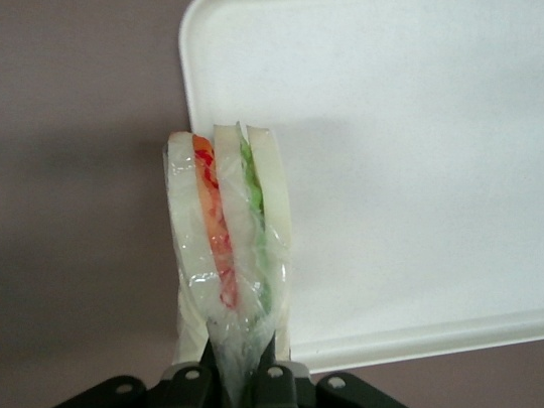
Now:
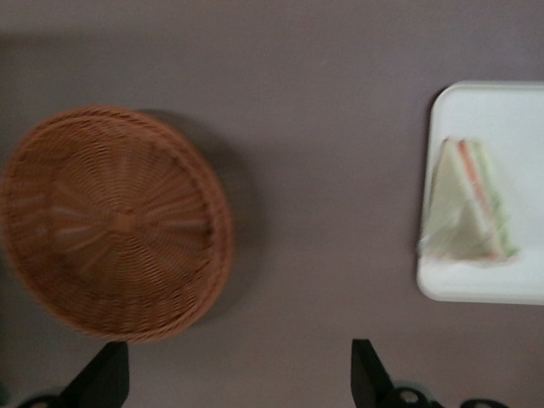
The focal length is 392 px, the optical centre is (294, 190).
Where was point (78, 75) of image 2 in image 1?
out of view
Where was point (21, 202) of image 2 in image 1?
out of view
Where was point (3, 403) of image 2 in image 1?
out of view
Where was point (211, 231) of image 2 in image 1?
out of view
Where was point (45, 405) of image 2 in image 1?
on the gripper
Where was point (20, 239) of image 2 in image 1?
out of view
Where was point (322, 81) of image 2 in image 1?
out of view
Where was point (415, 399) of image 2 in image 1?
on the gripper
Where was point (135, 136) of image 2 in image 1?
out of view
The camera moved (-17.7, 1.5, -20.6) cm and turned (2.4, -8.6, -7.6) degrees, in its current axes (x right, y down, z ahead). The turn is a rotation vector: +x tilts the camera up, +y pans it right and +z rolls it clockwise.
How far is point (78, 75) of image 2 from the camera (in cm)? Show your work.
In image 1: out of view, so can't triangulate
Estimated depth: about 47.9 cm
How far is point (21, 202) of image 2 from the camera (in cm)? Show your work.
In image 1: out of view, so can't triangulate
Estimated depth: about 48.1 cm
